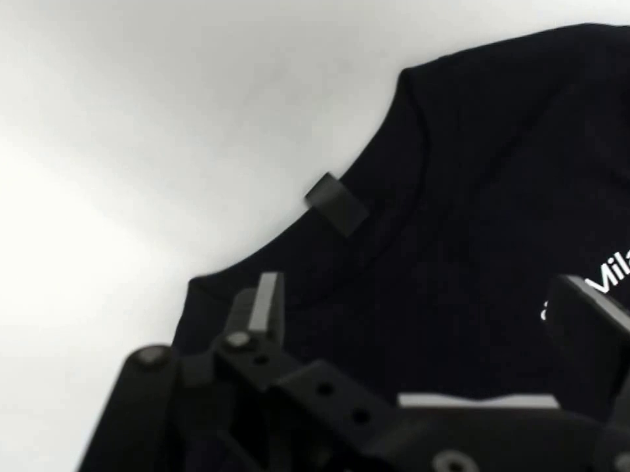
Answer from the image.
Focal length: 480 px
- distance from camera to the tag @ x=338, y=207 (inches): 12.0
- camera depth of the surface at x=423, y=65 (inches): 11.5
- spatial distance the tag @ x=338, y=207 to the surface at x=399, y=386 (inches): 5.7
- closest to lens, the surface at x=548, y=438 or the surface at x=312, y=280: surface at x=548, y=438
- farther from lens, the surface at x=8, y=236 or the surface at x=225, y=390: surface at x=8, y=236
